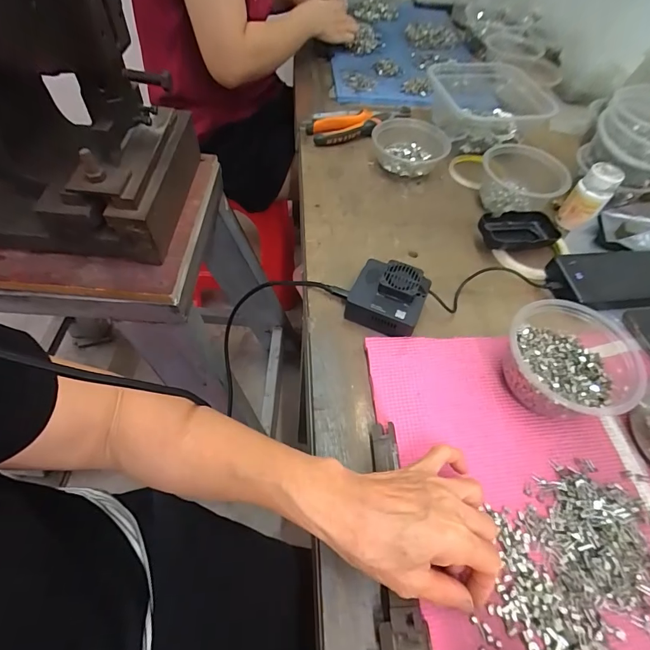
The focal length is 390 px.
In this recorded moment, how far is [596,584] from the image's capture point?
0.959 feet

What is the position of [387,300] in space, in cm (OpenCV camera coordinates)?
(6.7, -2.6, 41.2)

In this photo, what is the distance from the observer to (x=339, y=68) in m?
0.71

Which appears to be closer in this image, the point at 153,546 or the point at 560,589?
the point at 560,589

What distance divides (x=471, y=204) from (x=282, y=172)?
40.8cm

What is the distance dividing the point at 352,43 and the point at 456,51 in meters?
0.25

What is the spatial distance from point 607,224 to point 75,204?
69.3cm

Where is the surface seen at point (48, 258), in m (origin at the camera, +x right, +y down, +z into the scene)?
(-0.349, -0.084, 0.489)

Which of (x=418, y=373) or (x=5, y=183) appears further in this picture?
(x=5, y=183)

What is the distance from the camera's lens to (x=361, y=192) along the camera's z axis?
21.72 inches

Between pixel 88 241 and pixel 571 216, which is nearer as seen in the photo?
pixel 88 241

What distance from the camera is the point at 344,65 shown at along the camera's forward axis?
2.425 ft

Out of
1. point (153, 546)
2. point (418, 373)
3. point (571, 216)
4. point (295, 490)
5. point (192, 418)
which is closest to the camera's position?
point (295, 490)

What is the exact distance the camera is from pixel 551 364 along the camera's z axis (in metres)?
0.39

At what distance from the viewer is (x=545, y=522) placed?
0.32 meters

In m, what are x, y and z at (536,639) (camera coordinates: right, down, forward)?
(0.149, 0.221, 0.272)

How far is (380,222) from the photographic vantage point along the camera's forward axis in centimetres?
53.8

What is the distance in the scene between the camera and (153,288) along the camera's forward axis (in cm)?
48.3

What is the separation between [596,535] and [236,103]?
0.97 m

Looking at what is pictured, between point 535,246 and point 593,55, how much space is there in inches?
20.42

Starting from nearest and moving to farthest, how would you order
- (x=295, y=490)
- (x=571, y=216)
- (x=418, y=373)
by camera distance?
(x=295, y=490) < (x=418, y=373) < (x=571, y=216)

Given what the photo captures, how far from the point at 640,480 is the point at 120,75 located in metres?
0.65

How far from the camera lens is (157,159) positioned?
1.626 feet
